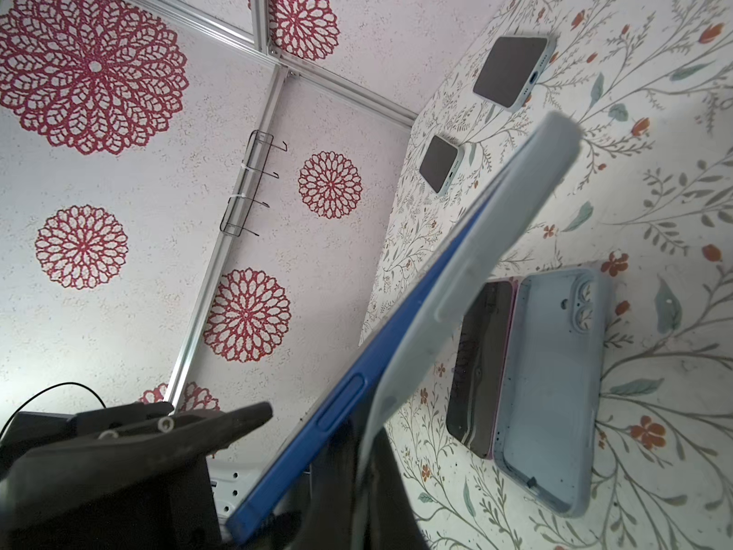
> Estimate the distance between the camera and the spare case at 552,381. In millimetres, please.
about 227 millimeters
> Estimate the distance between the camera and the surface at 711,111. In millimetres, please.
about 179 millimeters
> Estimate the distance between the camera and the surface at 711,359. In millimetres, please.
about 151 millimeters
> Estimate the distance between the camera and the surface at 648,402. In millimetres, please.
about 171 millimeters
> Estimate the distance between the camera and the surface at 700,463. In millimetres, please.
about 146 millimeters
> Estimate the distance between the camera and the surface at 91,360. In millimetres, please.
about 645 millimeters
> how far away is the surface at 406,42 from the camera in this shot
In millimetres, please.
about 651 millimeters
